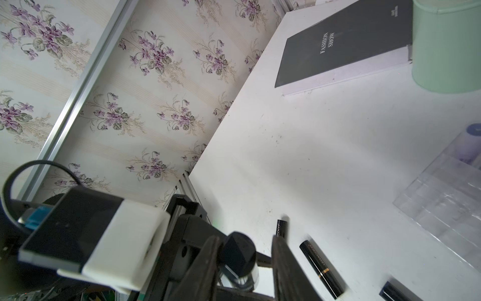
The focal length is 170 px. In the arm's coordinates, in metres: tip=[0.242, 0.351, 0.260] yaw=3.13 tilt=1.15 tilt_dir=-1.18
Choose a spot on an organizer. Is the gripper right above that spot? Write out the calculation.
Organizer: pixel (440, 201)
Where the gripper would land: (351, 255)
Gap right in the image ≈ 0.119 m
Gap up in the image ≈ 0.056 m
Image right, in the arm's axes = (cos(yaw), sin(yaw)) = (cos(3.13), sin(3.13)) = (-1.000, 0.012)
Image up, in the arm's axes = (-sin(yaw), cos(yaw)) = (-0.012, -1.000)
Move = gap right × image right + gap up × image up = 0.119 × (-1.000, 0.012) + 0.056 × (-0.012, -1.000) = (-0.120, -0.055) m
New position = tip + move = (0.242, 0.351) + (-0.120, -0.055) = (0.122, 0.296) m
Distance to move = √((-0.120)² + (-0.055)²) = 0.132 m
Lined up (within 0.02 m)? 0.132 ≥ 0.02, so no
